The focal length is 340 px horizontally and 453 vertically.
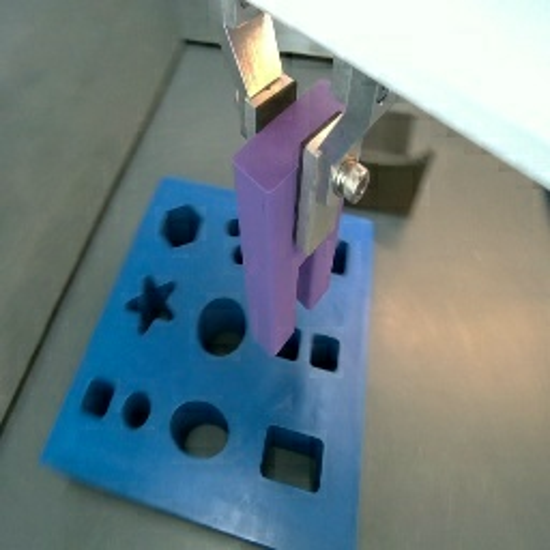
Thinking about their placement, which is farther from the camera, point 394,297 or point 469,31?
point 394,297

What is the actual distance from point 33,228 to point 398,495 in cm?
38.4

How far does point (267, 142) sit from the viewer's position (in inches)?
5.26

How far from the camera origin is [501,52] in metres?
0.064

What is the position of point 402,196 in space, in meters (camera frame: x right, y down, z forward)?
(0.155, -0.070, 0.387)

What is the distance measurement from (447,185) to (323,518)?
0.350 metres

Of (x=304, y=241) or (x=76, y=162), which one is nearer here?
(x=304, y=241)

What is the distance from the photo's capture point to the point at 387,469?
0.288 metres

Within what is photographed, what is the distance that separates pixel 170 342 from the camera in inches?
11.21

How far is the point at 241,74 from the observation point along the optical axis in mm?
129

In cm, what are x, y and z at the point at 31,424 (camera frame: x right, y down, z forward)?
(-21.7, 10.1, 30.5)

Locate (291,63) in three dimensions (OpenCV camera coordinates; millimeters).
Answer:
(37, -261, 545)

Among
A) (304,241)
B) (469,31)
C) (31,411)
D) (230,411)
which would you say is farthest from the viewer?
(31,411)

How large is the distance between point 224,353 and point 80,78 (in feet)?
0.920

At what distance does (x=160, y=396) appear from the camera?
0.265 meters

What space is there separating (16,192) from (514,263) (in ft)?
1.706

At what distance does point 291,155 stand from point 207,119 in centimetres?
39.4

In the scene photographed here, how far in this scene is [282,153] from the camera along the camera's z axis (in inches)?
5.16

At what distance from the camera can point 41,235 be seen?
33.6cm

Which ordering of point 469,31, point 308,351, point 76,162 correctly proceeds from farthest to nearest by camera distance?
point 76,162, point 308,351, point 469,31

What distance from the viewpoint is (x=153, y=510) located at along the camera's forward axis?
0.275m

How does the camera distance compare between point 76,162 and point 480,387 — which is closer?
point 480,387

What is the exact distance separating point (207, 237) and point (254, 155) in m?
0.209
